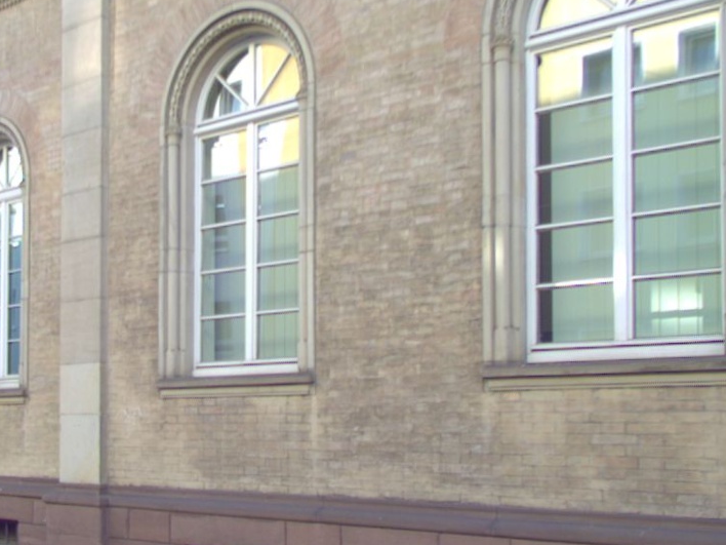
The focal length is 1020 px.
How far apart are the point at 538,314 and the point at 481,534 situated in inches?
55.1

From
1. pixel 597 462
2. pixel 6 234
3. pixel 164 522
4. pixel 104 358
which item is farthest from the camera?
pixel 6 234

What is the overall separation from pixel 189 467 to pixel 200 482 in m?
0.19

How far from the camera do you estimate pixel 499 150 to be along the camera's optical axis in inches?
270

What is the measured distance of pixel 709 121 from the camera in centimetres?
686

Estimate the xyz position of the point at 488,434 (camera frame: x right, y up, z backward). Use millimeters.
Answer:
(769, -1000, -6666)

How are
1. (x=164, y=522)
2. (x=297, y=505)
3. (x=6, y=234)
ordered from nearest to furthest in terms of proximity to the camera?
1. (x=297, y=505)
2. (x=164, y=522)
3. (x=6, y=234)

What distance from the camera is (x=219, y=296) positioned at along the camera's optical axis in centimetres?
884

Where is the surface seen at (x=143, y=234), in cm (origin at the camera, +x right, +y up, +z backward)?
(-183, 33, -847)

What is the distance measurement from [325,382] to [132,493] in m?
2.14

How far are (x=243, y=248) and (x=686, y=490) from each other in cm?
417

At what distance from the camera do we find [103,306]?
338 inches

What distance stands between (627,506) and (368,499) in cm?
171

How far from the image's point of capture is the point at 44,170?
9.79 meters

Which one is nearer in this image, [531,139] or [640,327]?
[640,327]

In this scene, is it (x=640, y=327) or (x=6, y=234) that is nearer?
(x=640, y=327)

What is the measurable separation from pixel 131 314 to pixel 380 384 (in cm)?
249

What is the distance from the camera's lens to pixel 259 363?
7.95 m

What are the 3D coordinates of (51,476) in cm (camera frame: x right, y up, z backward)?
(-292, -186, -924)

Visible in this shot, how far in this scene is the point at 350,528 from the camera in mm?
7035

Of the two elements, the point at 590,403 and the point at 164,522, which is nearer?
the point at 590,403

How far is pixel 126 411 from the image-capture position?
27.5 ft

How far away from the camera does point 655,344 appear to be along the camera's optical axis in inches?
253
